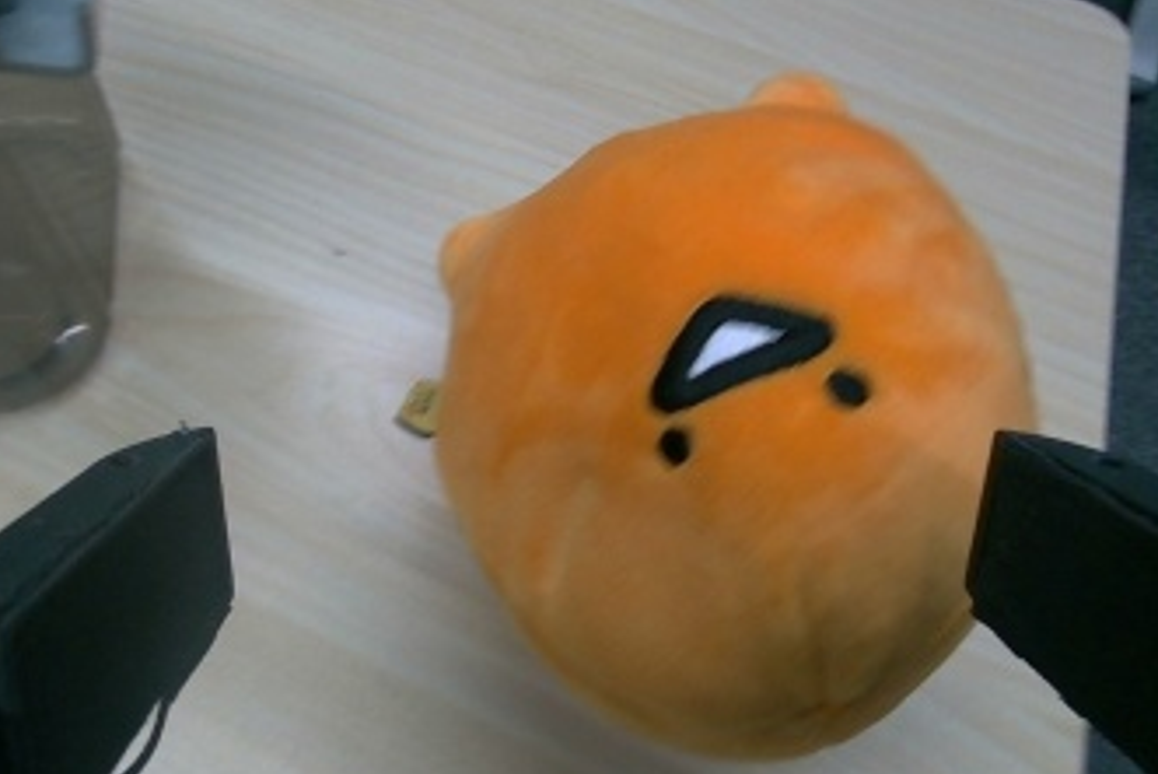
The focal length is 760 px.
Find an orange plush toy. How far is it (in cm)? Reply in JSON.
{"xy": [736, 379], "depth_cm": 11.4}
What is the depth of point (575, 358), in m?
0.133
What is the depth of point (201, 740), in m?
0.182
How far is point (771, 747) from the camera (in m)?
0.125
